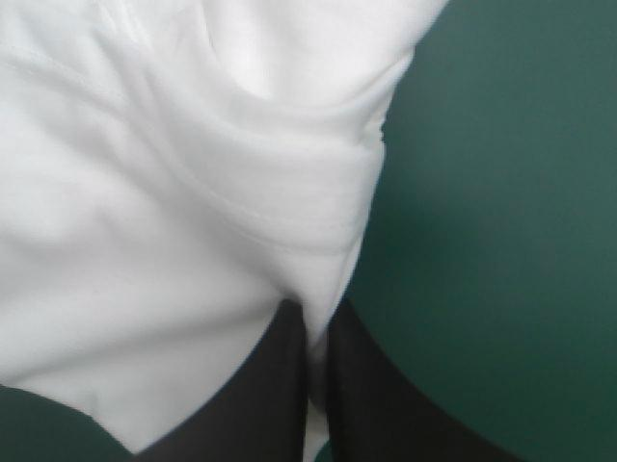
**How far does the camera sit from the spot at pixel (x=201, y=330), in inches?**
~6.3 inches

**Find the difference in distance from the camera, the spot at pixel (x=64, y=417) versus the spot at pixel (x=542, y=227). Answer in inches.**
~1.2 inches

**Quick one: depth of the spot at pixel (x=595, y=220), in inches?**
~6.7 inches

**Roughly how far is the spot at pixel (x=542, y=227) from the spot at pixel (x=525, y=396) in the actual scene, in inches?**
~2.6 inches

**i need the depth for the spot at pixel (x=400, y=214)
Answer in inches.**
~7.0 inches

